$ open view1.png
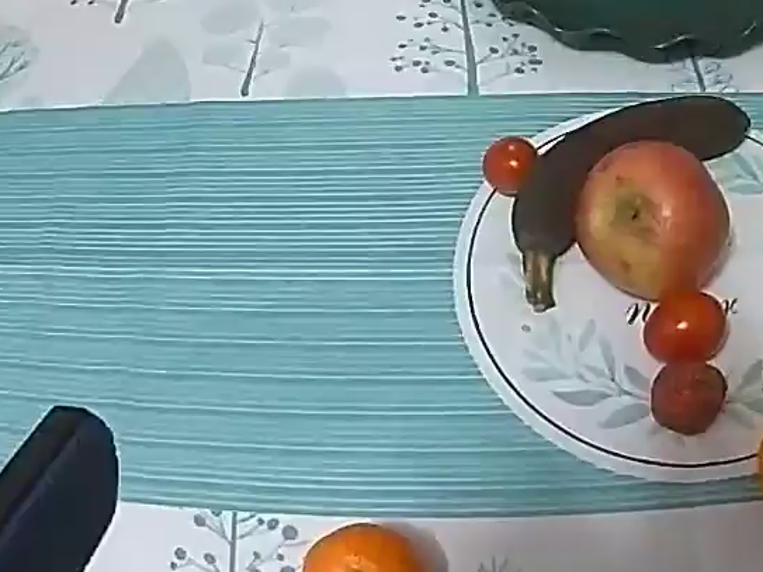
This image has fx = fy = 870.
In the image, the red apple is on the right.
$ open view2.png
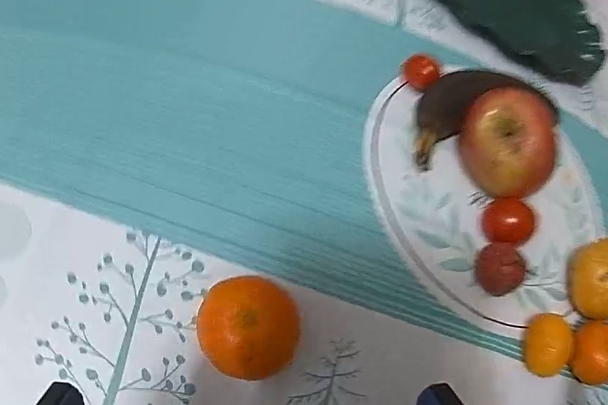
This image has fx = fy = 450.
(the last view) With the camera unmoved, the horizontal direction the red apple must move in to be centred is left.
